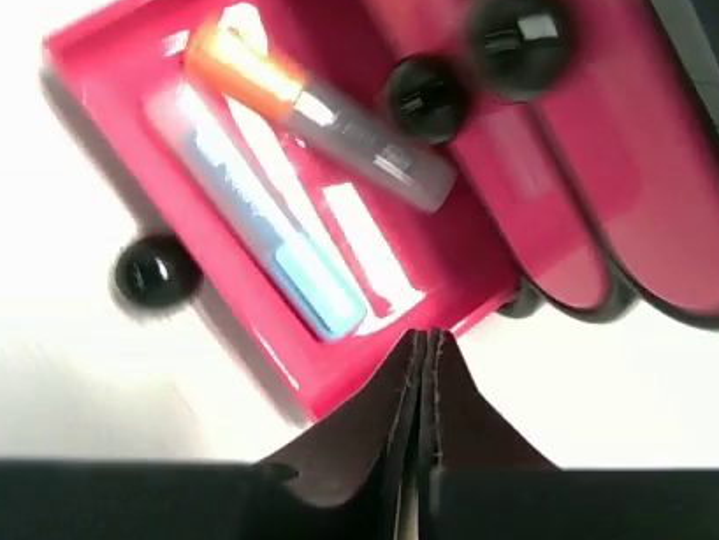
Width of the stubby orange-capped marker at x=271, y=83 please. Width-wise, the stubby orange-capped marker at x=271, y=83 comes in at 23 millimetres.
Estimate the true distance between the stubby orange-capped marker at x=271, y=83 and the round black knob at x=521, y=30. A string stretched from the stubby orange-capped marker at x=271, y=83 to the round black knob at x=521, y=30 would measure 142 millimetres.
If you measured the stubby orange-capped marker at x=271, y=83 with a tape, what would you get along its longest side? The true length of the stubby orange-capped marker at x=271, y=83, not its pixel size, is 117 millimetres.
